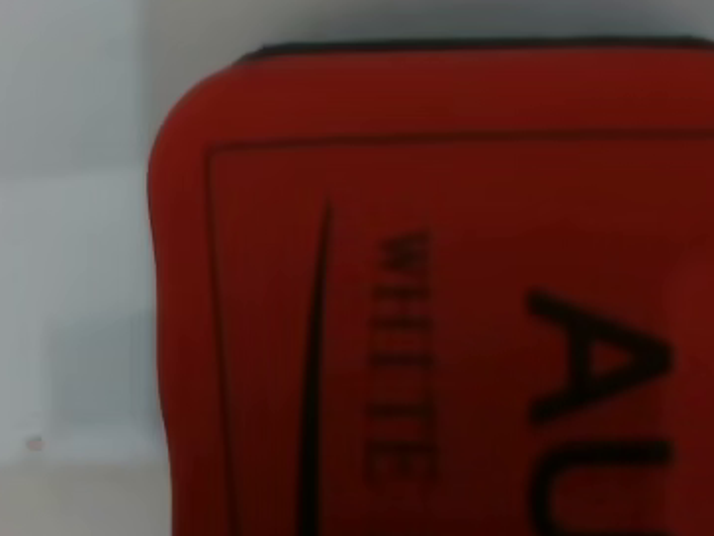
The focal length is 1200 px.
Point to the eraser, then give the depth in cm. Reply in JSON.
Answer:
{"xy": [493, 400], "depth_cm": 9.3}

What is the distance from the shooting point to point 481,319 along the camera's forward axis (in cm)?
9.2

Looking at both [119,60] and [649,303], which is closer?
[649,303]

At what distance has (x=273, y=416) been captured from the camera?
95 millimetres

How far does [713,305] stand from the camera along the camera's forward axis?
0.297 feet

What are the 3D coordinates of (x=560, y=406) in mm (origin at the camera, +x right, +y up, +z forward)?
(16, -11, 93)

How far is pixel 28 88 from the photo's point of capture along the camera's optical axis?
0.396 feet

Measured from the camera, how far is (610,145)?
3.54 inches

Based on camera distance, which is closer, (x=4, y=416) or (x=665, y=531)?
(x=665, y=531)

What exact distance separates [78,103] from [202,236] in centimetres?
3.4

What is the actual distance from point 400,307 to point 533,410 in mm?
13

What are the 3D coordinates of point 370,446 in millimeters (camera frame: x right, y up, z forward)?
(1, -14, 94)

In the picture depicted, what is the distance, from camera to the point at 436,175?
91 mm

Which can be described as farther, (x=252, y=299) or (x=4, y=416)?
(x=4, y=416)

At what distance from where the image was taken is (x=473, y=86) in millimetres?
92

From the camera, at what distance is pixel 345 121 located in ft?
0.302
